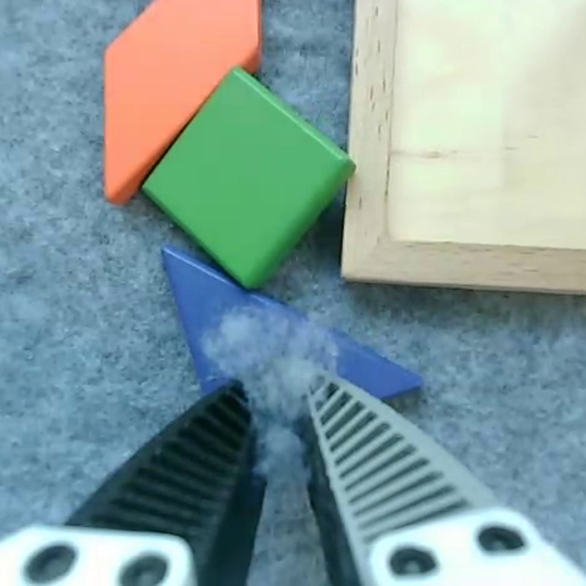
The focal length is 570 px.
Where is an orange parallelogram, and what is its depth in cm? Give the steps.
Position in the image: (176, 78)
Endpoints: (124, 30), (200, 105)
Apparent span = sqrt((200 - 124)^2 + (105 - 30)^2) = 107 px
Actual span: about 2.5 cm
Distance from the camera = focal length * actual span / apparent span = 570 * 2.5 / 107 = 13.3 cm
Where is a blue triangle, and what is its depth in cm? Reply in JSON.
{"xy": [284, 341], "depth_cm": 12.0}
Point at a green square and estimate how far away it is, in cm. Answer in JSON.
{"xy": [247, 172], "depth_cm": 11.9}
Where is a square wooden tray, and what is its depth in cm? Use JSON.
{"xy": [370, 172], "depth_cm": 12.8}
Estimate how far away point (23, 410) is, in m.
0.13
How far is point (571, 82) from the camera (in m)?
0.13
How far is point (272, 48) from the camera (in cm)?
13.5
